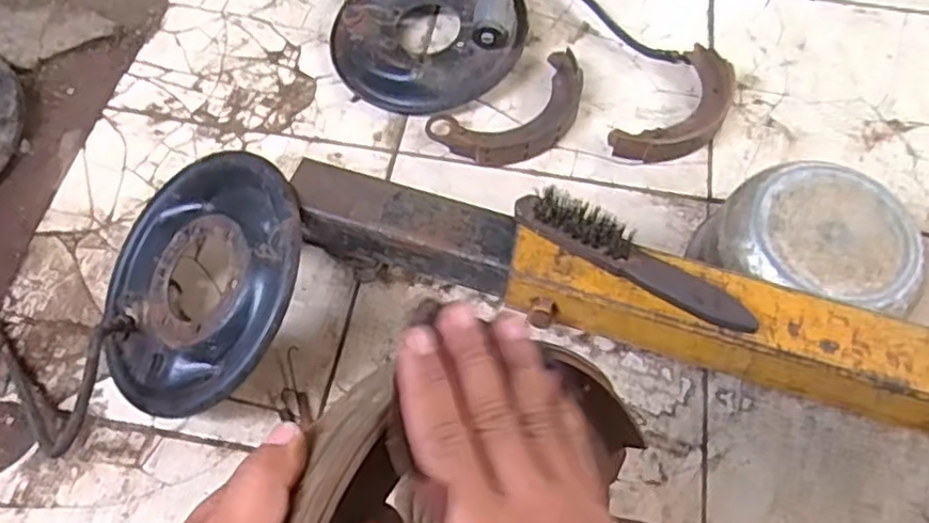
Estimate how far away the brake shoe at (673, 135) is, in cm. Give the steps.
Opposite edges: (715, 50), (613, 155)
True size across the line of sight ~ 19.3 cm
Apparent size = sqrt((715 - 613)**2 + (155 - 50)**2) = 146 px
Focal length ~ 700 px
Distance from the camera = focal length * true size / apparent size = 700 * 19.3 / 146 = 92.5 cm
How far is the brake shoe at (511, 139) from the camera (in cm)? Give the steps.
Opposite edges: (429, 138), (576, 59)
True size across the line of sight ~ 22.1 cm
Apparent size = sqrt((576 - 429)**2 + (138 - 59)**2) = 167 px
Distance from the camera = focal length * true size / apparent size = 700 * 22.1 / 167 = 92.6 cm
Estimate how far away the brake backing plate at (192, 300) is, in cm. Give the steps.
Opposite edges: (257, 155), (146, 413)
True size across the line of sight ~ 28.7 cm
Apparent size = sqrt((257 - 146)**2 + (413 - 155)**2) = 281 px
Distance from the camera = focal length * true size / apparent size = 700 * 28.7 / 281 = 71.5 cm
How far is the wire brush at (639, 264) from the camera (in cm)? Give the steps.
Opposite edges: (515, 201), (758, 325)
True size across the line of sight ~ 24.5 cm
Apparent size = sqrt((758 - 515)**2 + (325 - 201)**2) = 273 px
Distance from the camera = focal length * true size / apparent size = 700 * 24.5 / 273 = 62.8 cm
